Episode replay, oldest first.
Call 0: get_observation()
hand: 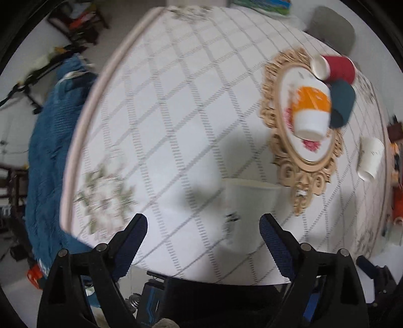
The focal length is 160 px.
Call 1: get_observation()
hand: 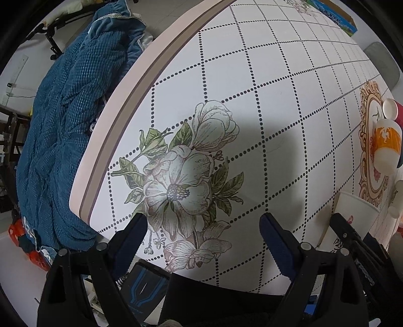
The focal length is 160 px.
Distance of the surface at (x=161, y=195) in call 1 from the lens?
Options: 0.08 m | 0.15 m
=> 0.15 m
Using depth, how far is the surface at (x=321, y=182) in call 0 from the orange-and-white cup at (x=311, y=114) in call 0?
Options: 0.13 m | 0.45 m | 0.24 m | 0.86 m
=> 0.13 m
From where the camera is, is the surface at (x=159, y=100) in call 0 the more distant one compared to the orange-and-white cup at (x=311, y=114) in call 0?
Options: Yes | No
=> Yes
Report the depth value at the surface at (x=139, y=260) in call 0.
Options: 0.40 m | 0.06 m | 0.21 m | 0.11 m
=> 0.21 m
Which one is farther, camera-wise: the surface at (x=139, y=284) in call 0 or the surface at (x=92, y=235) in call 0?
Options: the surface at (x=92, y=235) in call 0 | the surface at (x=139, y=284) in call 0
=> the surface at (x=139, y=284) in call 0
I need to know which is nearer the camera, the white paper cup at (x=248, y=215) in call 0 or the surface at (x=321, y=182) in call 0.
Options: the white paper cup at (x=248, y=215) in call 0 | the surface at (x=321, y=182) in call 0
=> the white paper cup at (x=248, y=215) in call 0
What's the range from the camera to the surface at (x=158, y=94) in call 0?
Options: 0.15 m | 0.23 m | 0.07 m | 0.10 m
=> 0.23 m
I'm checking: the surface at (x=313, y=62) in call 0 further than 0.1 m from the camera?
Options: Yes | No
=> Yes
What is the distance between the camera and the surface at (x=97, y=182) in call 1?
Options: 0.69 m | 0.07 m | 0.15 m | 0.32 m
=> 0.15 m
